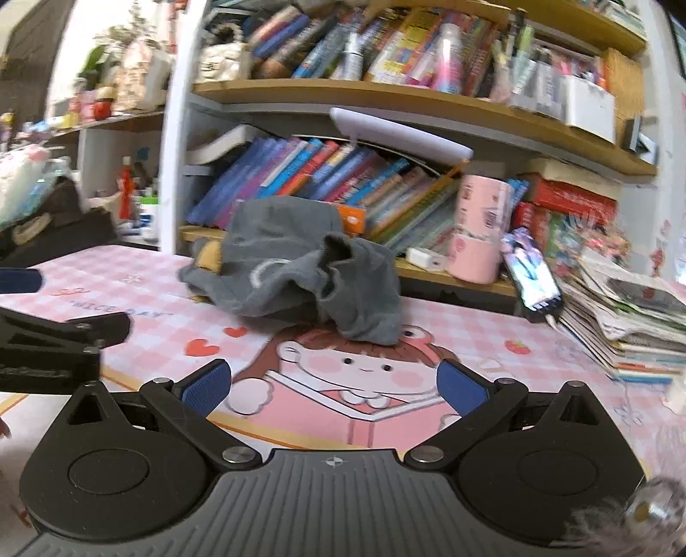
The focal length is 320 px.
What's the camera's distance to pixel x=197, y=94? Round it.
Around 19 in.
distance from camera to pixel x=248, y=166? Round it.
Around 22 in.
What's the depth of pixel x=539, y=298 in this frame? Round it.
Around 17 in.
